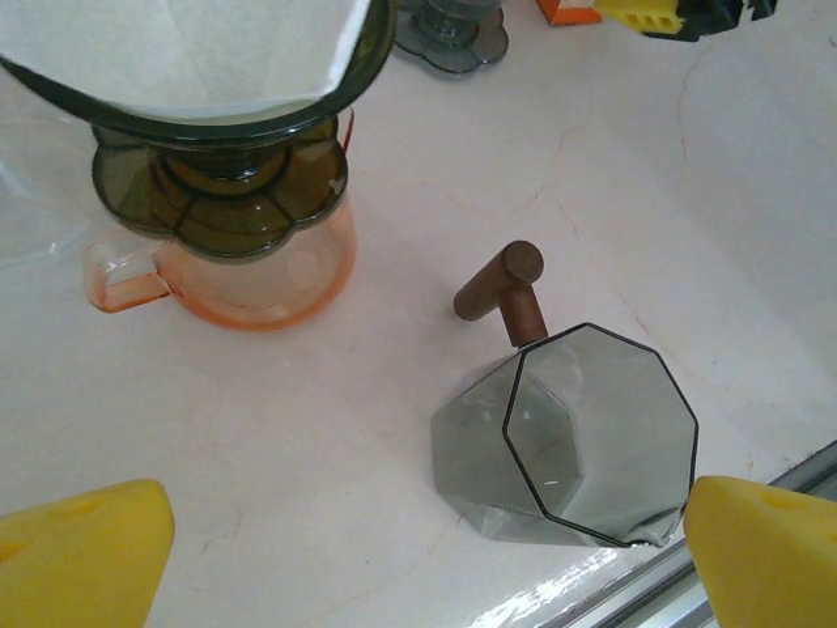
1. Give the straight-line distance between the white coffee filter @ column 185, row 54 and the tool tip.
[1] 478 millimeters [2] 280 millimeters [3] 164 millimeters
3
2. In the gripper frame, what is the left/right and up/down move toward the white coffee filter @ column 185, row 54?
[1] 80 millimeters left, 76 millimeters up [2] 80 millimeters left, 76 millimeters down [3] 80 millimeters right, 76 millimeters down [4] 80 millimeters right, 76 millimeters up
1
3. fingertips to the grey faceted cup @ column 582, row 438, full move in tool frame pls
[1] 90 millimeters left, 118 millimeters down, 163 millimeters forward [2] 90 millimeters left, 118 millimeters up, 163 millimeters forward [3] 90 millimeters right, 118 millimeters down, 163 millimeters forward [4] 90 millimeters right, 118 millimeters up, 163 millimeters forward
3
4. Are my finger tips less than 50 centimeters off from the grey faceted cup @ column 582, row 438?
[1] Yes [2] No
1
